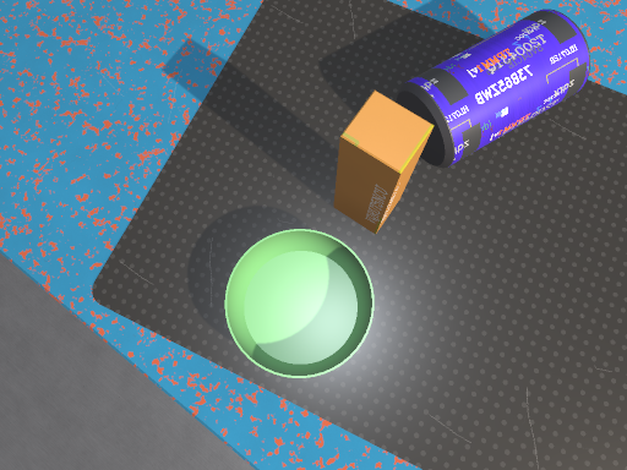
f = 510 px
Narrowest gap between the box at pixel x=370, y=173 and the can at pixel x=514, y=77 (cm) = 3.0 cm
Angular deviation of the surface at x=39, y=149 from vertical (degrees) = 90 deg
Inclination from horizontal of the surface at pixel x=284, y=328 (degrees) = 0 deg
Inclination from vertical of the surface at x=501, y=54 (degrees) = 77 deg
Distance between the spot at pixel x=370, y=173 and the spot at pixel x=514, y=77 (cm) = 13.2 cm
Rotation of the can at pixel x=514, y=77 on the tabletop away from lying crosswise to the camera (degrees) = 31 deg
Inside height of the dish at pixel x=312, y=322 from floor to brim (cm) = 2.6 cm
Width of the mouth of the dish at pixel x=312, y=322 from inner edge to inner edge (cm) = 9.4 cm
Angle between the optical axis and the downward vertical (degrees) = 15 deg
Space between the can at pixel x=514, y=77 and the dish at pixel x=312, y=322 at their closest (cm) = 8.9 cm
